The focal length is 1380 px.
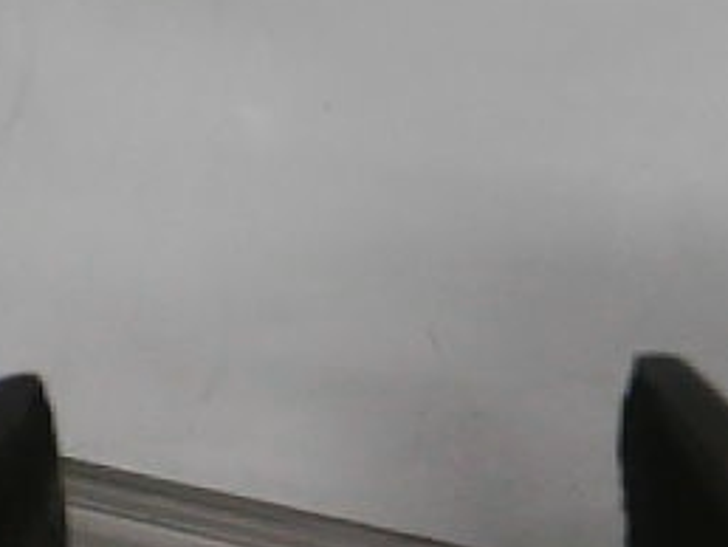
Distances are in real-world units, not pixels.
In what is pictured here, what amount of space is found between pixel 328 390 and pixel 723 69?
8.3 cm

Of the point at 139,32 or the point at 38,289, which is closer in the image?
the point at 139,32

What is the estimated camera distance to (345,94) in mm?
202

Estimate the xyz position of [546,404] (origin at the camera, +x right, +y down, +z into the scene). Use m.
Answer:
(0.027, 0.019, 0.215)

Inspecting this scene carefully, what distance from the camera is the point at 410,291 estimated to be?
0.214 m

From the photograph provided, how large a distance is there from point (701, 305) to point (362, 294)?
0.051 metres

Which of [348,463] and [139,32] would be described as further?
[348,463]

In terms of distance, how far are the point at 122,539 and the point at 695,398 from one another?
0.519 feet

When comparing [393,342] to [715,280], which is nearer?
[715,280]

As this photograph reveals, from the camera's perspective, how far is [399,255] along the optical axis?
0.211 m

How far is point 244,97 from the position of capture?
0.208m

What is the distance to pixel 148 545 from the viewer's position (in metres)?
0.249

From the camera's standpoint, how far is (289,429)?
9.18 inches

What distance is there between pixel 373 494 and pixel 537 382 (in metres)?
0.037

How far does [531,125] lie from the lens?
195 millimetres

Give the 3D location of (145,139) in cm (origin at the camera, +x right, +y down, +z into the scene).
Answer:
(-3.5, -2.1, 21.8)

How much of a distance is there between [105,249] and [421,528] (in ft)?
0.226

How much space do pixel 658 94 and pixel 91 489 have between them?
0.126 m

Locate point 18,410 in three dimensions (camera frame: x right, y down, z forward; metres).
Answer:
(-0.027, 0.011, 0.110)

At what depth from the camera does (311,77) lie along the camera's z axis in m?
0.203

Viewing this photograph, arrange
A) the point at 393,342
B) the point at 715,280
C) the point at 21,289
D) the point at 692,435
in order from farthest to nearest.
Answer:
1. the point at 21,289
2. the point at 393,342
3. the point at 715,280
4. the point at 692,435

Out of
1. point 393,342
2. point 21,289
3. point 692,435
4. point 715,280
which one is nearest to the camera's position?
point 692,435

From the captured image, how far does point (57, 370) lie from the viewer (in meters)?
0.245
